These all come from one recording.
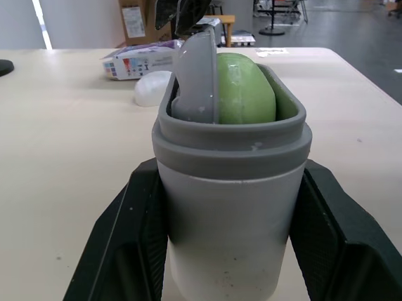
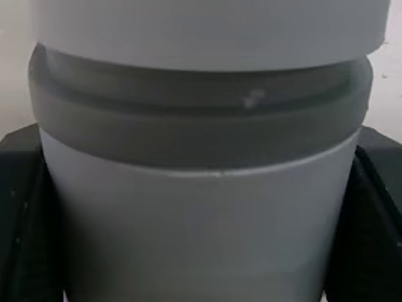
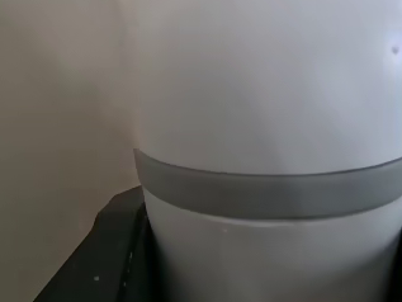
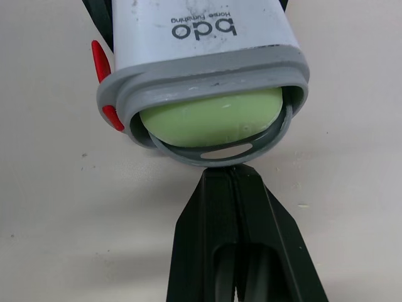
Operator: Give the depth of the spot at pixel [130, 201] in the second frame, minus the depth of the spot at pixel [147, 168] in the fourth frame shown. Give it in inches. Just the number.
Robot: -1.6
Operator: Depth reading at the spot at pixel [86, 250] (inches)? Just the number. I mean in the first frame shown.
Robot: 2.4
